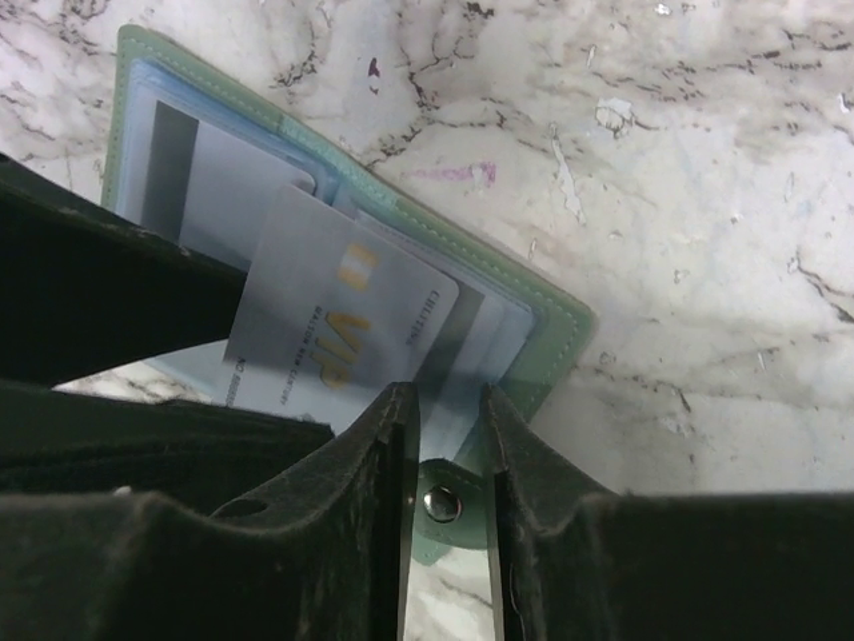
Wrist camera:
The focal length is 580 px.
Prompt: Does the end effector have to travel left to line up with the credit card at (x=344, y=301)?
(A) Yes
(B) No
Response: A

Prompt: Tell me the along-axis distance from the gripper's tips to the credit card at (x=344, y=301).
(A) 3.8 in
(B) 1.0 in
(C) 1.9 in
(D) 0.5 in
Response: B

